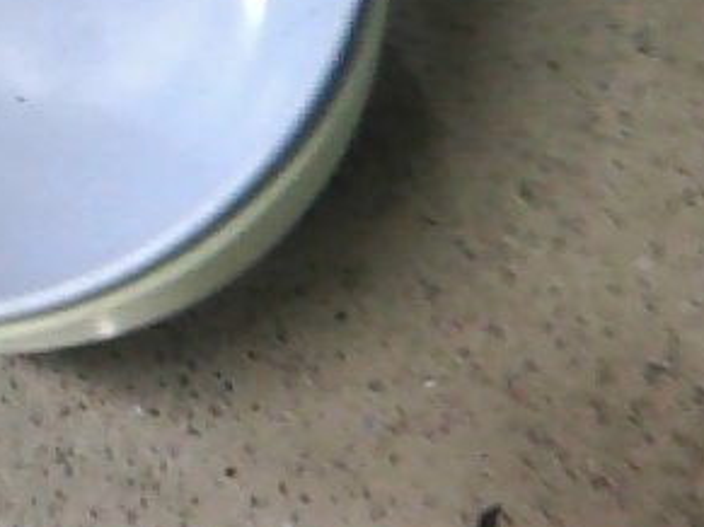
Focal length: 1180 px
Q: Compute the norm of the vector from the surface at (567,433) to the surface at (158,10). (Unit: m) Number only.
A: 0.122
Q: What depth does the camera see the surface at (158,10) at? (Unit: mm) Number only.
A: 254
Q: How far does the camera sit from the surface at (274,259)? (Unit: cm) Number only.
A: 23.4
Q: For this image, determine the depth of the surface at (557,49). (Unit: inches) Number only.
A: 9.4
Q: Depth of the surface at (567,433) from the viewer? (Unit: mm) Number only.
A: 212
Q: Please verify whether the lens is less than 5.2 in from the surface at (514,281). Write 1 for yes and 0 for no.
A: 0
